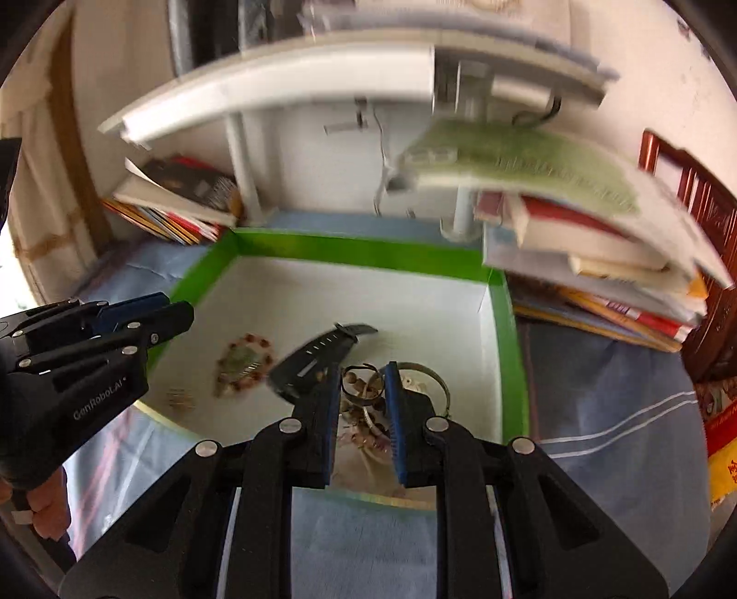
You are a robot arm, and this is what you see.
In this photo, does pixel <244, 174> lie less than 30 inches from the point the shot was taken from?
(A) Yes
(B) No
A

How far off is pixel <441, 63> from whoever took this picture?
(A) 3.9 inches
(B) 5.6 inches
A

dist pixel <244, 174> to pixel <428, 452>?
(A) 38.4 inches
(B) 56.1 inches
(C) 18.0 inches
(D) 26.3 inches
C

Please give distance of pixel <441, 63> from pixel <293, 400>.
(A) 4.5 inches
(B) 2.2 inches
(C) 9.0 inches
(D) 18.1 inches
C

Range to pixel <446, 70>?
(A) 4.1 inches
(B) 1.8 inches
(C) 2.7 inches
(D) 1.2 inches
A

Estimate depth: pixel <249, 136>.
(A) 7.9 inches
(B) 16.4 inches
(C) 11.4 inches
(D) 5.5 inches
B

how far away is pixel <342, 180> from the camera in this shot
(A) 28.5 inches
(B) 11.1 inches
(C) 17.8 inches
C

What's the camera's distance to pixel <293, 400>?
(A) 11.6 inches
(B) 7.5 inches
B

